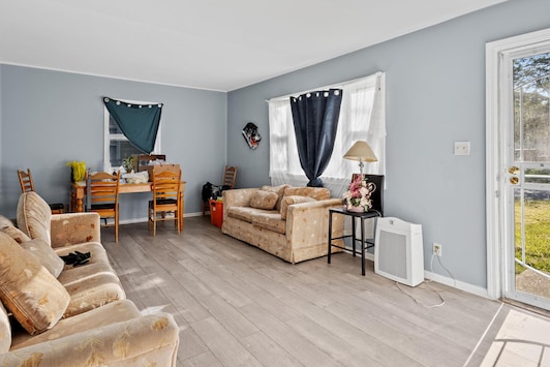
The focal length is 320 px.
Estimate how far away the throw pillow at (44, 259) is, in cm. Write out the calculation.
Edges: (24, 242), (59, 276)
Actual size ≈ 30.4 cm
Size in the image = √((59 − 24)² + (276 − 242)²) = 49 px
Distance = focal length × actual size ÷ size in the image = 320 × 30.4 ÷ 49 = 198.5 cm
